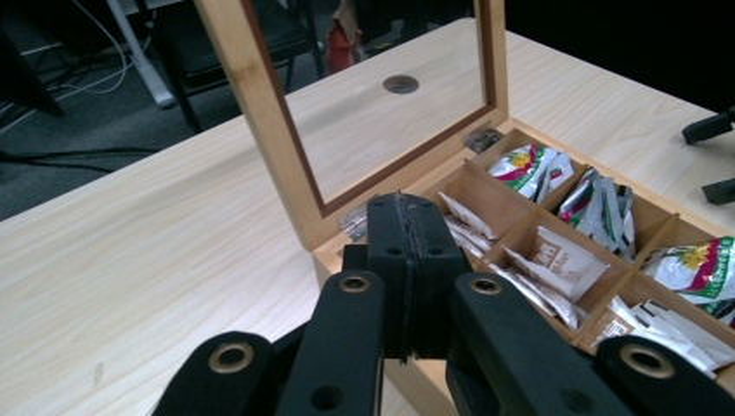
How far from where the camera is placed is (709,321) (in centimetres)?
22.0

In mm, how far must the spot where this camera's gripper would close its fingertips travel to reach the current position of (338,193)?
155

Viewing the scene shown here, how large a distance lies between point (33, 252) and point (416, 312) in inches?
16.63

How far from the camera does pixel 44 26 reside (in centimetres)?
172.8

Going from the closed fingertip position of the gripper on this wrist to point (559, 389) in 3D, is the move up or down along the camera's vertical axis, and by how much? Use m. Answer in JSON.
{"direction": "down", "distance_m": 0.016}

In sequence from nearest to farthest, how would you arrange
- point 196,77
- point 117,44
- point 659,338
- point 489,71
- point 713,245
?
point 659,338
point 713,245
point 489,71
point 196,77
point 117,44

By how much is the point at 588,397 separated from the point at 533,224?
0.25m

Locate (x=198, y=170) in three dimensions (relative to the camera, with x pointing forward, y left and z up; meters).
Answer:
(0.421, 0.190, 0.042)

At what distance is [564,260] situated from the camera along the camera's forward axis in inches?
10.58

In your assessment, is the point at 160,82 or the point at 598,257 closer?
the point at 598,257

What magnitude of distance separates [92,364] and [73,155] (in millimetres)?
1457

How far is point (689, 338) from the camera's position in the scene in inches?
9.12

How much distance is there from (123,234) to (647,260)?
45.5 cm

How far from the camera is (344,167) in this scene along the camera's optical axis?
0.26m

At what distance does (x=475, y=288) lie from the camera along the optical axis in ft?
0.24

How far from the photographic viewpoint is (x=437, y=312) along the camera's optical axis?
0.277 feet

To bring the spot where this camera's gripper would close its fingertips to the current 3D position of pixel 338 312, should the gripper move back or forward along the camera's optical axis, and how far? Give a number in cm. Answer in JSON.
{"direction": "back", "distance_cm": 4.8}

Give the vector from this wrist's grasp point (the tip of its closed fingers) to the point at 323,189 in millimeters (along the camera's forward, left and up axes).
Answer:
(140, 39, 20)

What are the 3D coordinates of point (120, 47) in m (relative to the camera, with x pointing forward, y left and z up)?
(1.777, 1.178, 0.766)

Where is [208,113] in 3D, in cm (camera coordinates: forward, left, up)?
(146.6, 62.1, 37.1)

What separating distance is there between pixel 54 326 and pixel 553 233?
1.310 feet

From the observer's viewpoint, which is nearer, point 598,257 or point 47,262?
point 598,257

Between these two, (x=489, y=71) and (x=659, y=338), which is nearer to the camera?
(x=659, y=338)

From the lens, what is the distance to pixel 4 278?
33.4 centimetres

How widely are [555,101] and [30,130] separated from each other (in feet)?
6.21

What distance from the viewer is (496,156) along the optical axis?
0.34 meters

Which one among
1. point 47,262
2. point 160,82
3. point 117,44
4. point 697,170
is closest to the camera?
point 47,262
